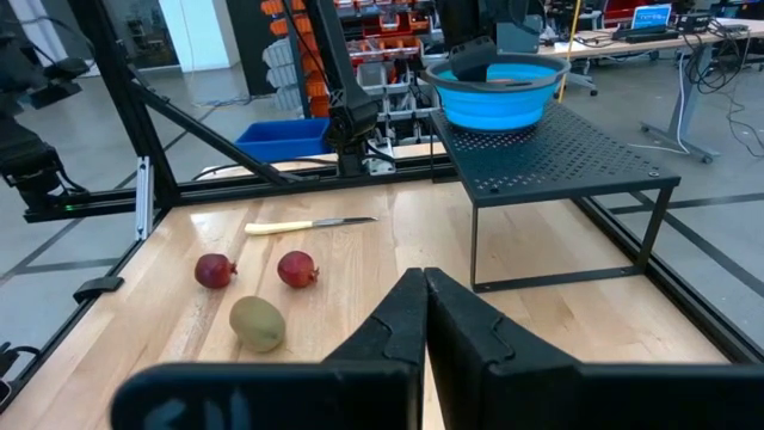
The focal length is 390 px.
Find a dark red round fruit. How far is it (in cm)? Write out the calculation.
Position in the image: (299, 272)
Opposite edges: (280, 278), (313, 261)
Span in the image = sqrt((313 - 280)^2 + (278 - 261)^2) = 37 px
Actual span: about 4.7 cm
Depth = focal length * actual span / span in the image = 390 * 4.7 / 37 = 49.5 cm
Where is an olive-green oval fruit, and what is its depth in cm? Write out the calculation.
Position in the image: (256, 318)
Opposite edges: (240, 299), (275, 346)
Span in the image = sqrt((275 - 240)^2 + (346 - 299)^2) = 59 px
Actual span: about 6.6 cm
Depth = focal length * actual span / span in the image = 390 * 6.6 / 59 = 43.6 cm
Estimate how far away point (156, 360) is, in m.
0.430
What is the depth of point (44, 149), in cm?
69.6
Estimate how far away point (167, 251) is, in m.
0.617
